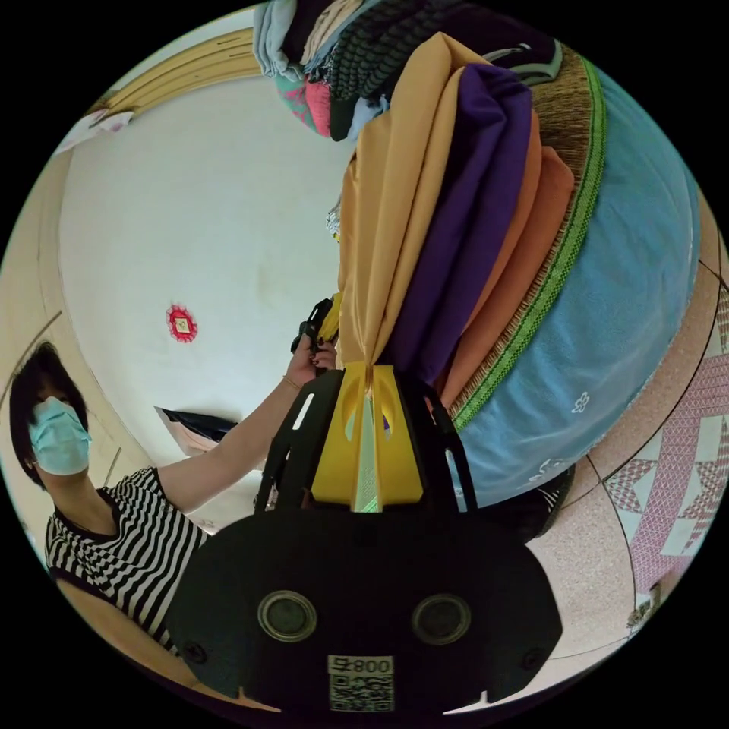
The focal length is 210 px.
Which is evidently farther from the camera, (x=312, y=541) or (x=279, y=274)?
(x=279, y=274)

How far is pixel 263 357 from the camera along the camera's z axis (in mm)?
1255

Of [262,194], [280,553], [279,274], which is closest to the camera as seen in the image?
[280,553]

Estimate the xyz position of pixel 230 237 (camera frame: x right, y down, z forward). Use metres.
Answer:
(-0.654, -0.631, 0.770)

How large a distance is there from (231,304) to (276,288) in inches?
10.79

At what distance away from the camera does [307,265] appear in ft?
3.168

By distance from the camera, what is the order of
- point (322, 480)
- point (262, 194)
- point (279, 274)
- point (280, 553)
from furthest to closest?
point (279, 274)
point (262, 194)
point (322, 480)
point (280, 553)

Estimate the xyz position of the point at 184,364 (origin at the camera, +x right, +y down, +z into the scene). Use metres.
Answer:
(-1.248, -0.040, 1.124)

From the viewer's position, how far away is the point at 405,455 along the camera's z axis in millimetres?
72

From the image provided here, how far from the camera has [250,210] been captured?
717 mm

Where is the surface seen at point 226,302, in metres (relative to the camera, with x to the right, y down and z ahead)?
(-0.764, -0.364, 0.970)

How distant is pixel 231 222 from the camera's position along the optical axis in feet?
2.383

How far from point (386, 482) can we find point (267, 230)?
1.116 metres

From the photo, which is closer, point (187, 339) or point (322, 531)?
point (322, 531)

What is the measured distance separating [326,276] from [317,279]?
0.181 ft

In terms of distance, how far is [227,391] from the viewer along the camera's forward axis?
135.9cm

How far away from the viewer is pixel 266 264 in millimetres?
911

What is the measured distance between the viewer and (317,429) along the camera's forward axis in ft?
0.257

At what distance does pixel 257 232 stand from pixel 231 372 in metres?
0.908

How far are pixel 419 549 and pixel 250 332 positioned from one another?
4.328ft

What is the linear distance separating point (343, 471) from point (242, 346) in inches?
53.25

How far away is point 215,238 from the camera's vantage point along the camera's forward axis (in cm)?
74.6

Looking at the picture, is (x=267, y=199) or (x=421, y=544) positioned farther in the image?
(x=267, y=199)
